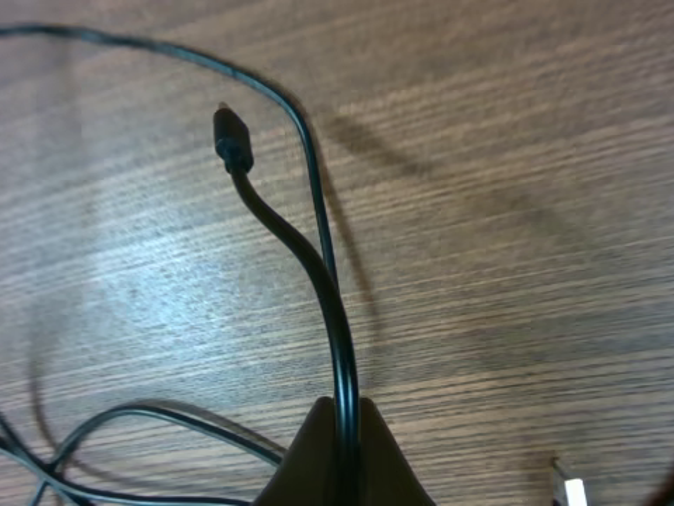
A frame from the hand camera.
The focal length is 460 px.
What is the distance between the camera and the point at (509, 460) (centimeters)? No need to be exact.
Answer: 14cm.
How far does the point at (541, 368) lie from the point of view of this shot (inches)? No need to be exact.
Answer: 5in.
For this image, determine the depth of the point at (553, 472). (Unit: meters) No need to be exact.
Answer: 0.14m.
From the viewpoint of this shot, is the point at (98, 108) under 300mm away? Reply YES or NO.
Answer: YES.
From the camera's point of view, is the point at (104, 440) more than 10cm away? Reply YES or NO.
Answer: YES.
